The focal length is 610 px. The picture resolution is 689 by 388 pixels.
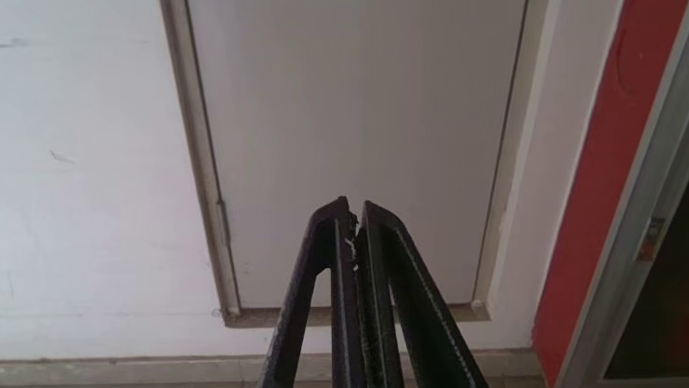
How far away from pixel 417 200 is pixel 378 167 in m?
0.106

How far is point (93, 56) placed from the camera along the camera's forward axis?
929 millimetres

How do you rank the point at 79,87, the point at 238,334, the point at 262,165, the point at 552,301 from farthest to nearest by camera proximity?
the point at 238,334 → the point at 552,301 → the point at 262,165 → the point at 79,87

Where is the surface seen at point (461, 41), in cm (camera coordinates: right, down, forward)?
(17.8, -23.3, 97.2)

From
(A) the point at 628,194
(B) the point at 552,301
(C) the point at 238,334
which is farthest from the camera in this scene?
(C) the point at 238,334

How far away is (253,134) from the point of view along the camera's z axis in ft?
3.466

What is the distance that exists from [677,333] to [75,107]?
1087 mm

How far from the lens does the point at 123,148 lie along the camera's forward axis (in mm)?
1027

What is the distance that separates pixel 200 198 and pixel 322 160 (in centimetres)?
23.3

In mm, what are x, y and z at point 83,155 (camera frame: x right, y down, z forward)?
(-454, -67, 1033)

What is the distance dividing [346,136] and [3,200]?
2.120 feet

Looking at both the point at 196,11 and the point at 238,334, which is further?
the point at 238,334

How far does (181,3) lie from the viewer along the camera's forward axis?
916 mm

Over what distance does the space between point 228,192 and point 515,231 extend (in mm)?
541

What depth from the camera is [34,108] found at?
97.7cm

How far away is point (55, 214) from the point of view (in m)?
1.109

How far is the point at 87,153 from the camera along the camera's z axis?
1.033 meters

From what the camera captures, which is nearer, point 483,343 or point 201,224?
point 201,224

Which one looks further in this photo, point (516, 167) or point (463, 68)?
point (516, 167)

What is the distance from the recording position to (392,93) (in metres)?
1.021

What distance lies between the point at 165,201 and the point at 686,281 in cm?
88.8

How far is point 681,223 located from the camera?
91.4 centimetres

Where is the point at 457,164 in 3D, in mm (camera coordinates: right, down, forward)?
(200, -51, 1105)
